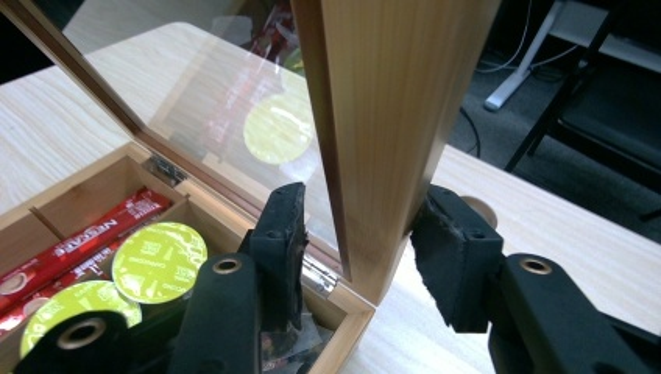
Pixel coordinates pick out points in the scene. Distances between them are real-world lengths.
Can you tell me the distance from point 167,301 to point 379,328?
0.156m

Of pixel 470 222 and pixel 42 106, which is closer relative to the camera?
pixel 470 222

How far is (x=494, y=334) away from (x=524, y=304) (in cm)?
1.5

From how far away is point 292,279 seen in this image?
0.240 ft

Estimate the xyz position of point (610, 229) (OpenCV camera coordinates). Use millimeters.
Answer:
(290, 45, 347)

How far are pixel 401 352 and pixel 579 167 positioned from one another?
1468 millimetres

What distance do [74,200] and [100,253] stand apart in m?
0.046

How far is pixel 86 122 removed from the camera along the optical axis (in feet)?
1.267

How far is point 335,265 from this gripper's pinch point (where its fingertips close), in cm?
10.9

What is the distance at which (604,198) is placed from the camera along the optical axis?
4.115 feet

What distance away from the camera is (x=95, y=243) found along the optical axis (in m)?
0.226

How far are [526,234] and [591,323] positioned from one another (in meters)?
0.322

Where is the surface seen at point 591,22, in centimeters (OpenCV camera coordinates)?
(111.6, -70.0, 143.4)

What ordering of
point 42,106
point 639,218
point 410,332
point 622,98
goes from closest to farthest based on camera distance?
point 410,332 → point 42,106 → point 622,98 → point 639,218

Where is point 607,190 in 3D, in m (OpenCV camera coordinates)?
(1.059, 0.017, 1.283)

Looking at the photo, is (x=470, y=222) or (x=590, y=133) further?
(x=590, y=133)

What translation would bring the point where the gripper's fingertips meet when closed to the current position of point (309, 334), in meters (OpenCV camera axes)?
(-0.021, 0.081, 0.087)

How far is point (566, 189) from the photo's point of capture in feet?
4.163

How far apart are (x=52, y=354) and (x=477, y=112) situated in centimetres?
168.4

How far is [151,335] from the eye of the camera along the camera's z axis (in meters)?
0.059

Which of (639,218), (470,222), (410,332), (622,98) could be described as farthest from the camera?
(639,218)

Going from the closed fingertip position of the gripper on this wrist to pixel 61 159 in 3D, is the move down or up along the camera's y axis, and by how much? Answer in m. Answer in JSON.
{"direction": "up", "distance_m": 0.034}

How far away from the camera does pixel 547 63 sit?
67.13 inches

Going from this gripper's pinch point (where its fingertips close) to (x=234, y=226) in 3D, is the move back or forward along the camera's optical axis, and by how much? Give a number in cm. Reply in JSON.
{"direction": "forward", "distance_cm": 11.3}

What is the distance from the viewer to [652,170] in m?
0.765

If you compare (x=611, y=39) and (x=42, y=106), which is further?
(x=611, y=39)

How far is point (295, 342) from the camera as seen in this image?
0.644ft
